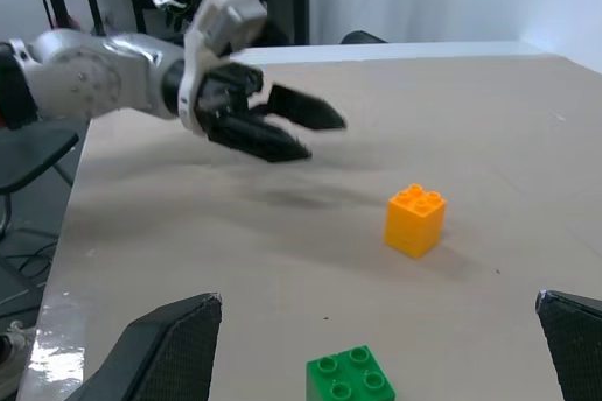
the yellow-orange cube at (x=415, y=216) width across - 4.2 centimeters.
